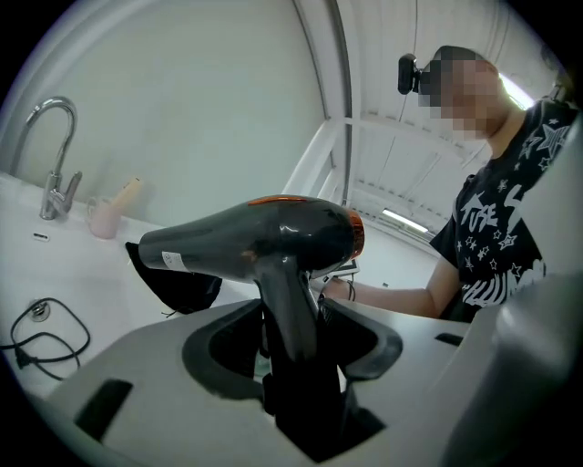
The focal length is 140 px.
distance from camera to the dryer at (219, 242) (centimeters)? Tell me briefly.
The dryer at (219, 242) lies at roughly 10.6cm from the camera.
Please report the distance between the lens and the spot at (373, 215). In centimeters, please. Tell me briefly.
The z-distance from the camera to the spot at (373, 215) is 364.4cm.
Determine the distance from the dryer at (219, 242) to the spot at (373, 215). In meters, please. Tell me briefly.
A straight line from the dryer at (219, 242) to the spot at (373, 215) would be 4.334m long.
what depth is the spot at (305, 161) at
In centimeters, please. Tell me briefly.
In camera coordinates, the spot at (305, 161) has a depth of 136.6cm.
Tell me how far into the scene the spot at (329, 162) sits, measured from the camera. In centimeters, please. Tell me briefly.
The distance between the lens and the spot at (329, 162) is 216.4cm.
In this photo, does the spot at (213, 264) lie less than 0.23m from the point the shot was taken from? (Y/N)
Y.
